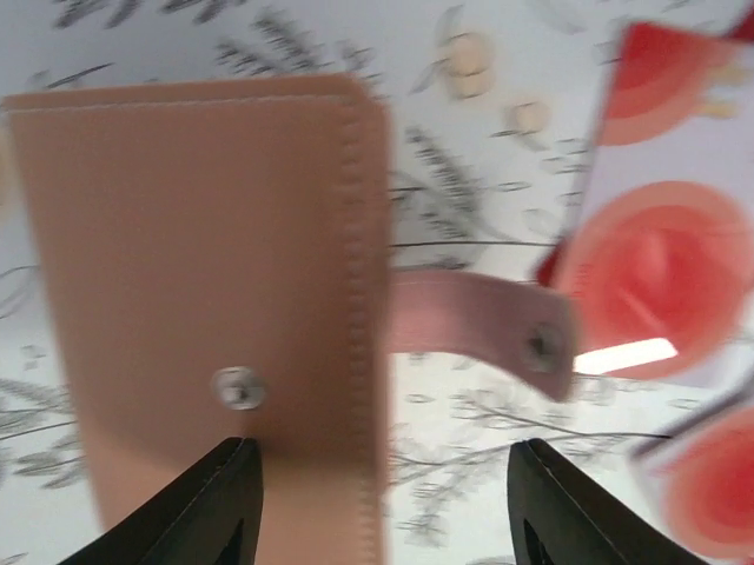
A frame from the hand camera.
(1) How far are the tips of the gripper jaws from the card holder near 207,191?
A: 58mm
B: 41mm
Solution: A
